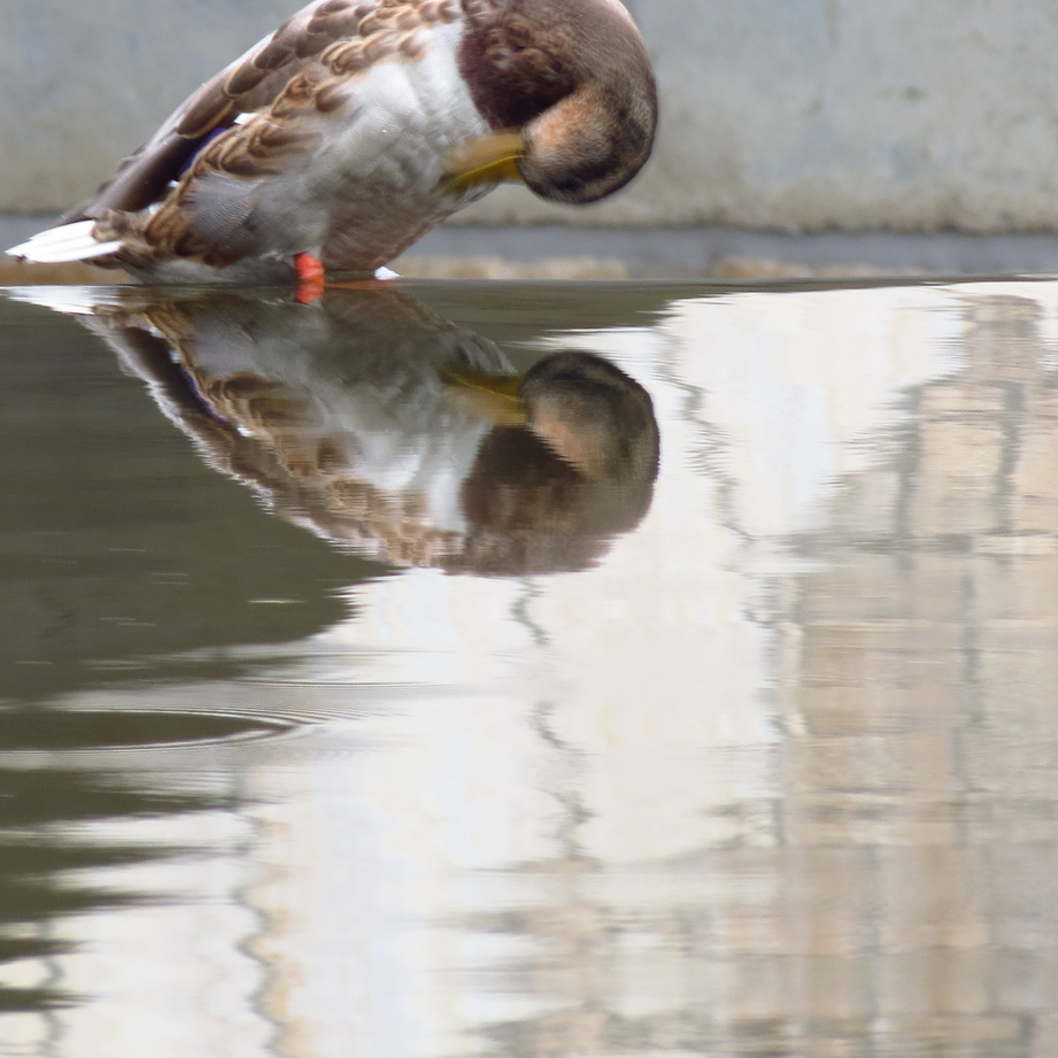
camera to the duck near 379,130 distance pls 162.6 centimeters.
